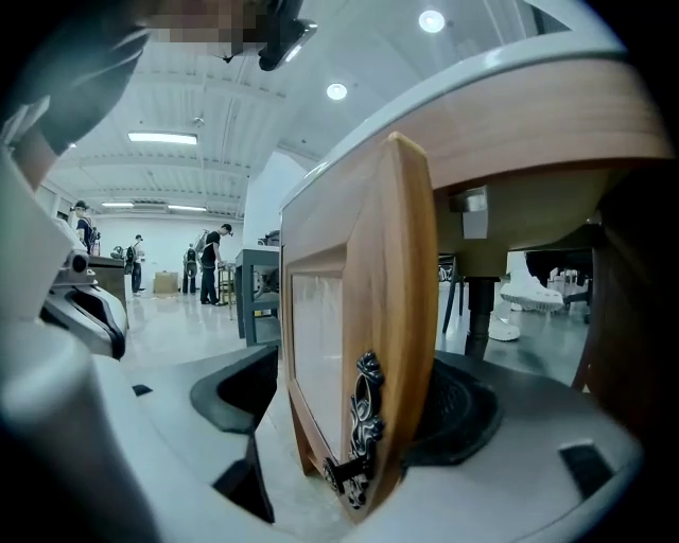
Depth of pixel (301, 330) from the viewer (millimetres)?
235

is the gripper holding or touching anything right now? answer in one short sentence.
it looks like the open wooden cabinet door is between the gripper's jaws, though it's not clear if they're touching it.

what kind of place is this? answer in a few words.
a big, bright white indoor workspace

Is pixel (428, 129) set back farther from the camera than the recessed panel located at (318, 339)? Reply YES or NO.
NO

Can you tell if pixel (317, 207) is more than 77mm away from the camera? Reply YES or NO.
YES

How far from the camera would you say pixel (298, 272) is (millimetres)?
243

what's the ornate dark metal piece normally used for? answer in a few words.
pulling a door open or shut

